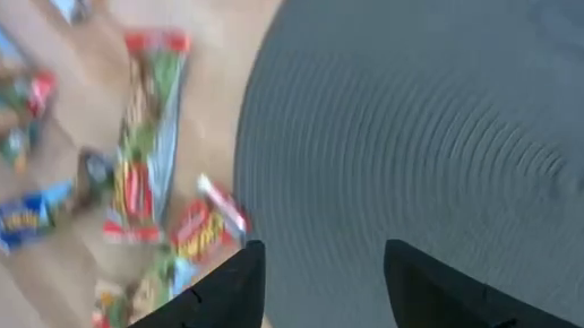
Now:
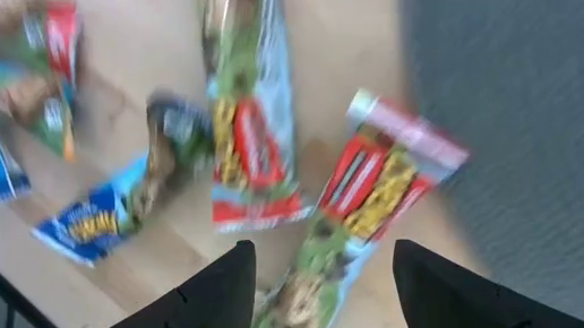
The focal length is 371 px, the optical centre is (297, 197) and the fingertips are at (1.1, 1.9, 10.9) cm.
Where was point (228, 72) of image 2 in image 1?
[130, 149]
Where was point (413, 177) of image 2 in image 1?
[222, 229]
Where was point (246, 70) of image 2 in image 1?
[142, 150]
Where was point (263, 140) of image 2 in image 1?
[143, 191]
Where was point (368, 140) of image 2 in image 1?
[203, 204]
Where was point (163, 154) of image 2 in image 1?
[82, 184]
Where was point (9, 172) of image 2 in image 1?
out of view
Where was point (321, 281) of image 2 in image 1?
[159, 281]
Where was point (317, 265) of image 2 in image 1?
[158, 270]
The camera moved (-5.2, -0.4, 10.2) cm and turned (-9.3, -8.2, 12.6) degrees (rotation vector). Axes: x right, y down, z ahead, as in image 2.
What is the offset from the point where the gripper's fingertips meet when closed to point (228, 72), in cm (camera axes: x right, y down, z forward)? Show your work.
Same point in image 1: (130, 149)
Lens distortion: small
With the camera's turn undone = (130, 149) rotated by (9.3, 8.2, -12.6) degrees = (174, 122)
Disparity in x = 174 − 228 = -54 px
Pixels from centre = 174 − 297 = -123 px
Depth = (focal length × move right − pixels from centre × move ahead) ÷ disparity = (371 × (-5.2) − (-123) × 10.2) ÷ (-54) = (-1929.2 − (-1254.6)) ÷ (-54) = -674.6 ÷ (-54) = 12.5 cm
Right of the camera = (x − centre x) × depth ÷ focal length = (228 − 297) × 12.5 ÷ 371 = -2.3 cm
Down from the camera = (y − centre y) × depth ÷ focal length = (72 − 197) × 12.5 ÷ 371 = -4.2 cm
From the fingertips = (right, down, depth) − fingertips = (-2.3, -4.2, 12.5) − (1.1, 1.9, 10.9) = (-3.4, -6.1, 1.6) cm
Between the fingers? no
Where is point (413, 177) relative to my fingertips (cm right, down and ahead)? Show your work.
Same point in image 1: (222, 229)
Lens distortion: small
With the camera's turn undone = (222, 229) rotated by (9.3, 8.2, -12.6) degrees = (278, 179)
Disparity in x = 278 − 413 = -135 px
Pixels from centre = 278 − 297 = -19 px
Depth = (focal length × move right − pixels from centre × move ahead) ÷ disparity = (371 × (-5.2) − (-19) × 10.2) ÷ (-135) = (-1929.2 − (-193.8)) ÷ (-135) = -1735.4 ÷ (-135) = 12.9 cm
Right of the camera = (x − centre x) × depth ÷ focal length = (413 − 297) × 12.9 ÷ 371 = 4.0 cm
Down from the camera = (y − centre y) × depth ÷ focal length = (177 − 197) × 12.9 ÷ 371 = -0.7 cm
From the fingertips = (right, down, depth) − fingertips = (4.0, -0.7, 12.9) − (1.1, 1.9, 10.9) = (2.9, -2.6, 2.0) cm
Between the fingers? no
